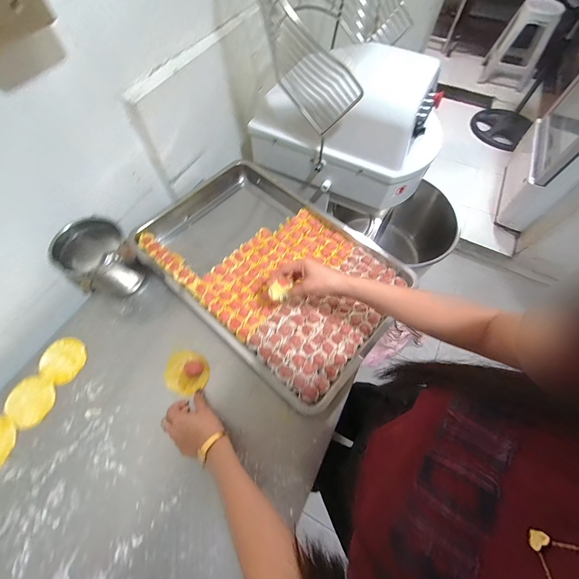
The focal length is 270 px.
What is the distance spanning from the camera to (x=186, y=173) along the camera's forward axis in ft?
2.438

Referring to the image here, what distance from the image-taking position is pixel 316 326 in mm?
562

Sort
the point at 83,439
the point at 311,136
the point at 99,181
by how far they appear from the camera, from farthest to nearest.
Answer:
the point at 311,136 → the point at 99,181 → the point at 83,439

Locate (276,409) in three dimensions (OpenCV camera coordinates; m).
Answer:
(-0.025, 0.231, 0.519)

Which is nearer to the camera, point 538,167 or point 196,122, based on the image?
point 196,122

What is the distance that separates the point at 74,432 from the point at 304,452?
421 mm

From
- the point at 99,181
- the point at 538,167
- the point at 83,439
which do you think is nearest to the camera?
the point at 83,439

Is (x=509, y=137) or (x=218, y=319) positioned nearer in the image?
(x=218, y=319)

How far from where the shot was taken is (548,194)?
129.6cm

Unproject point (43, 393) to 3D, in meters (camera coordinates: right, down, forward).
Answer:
(-0.467, 0.197, 0.512)

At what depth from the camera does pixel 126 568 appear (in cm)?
40.8

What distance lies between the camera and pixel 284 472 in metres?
0.471

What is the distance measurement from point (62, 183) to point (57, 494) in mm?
563

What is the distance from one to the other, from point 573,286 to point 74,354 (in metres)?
2.083

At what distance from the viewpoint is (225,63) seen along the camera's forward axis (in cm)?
71.7

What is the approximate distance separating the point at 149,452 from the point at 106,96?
68.7cm

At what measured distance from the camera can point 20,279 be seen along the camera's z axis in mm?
552

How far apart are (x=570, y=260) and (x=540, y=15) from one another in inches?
67.42

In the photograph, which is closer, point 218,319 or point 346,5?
point 218,319

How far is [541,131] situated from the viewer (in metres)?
1.386

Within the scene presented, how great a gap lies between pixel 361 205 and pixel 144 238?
61.8cm

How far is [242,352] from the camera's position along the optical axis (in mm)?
525

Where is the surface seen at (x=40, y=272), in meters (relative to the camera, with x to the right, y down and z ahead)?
(-0.526, -0.036, 0.570)
